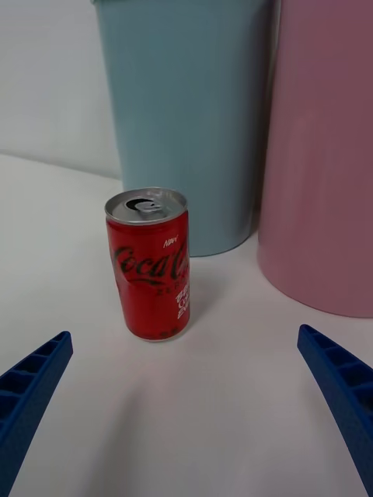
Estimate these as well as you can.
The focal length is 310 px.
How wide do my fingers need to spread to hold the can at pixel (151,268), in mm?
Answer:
50 mm
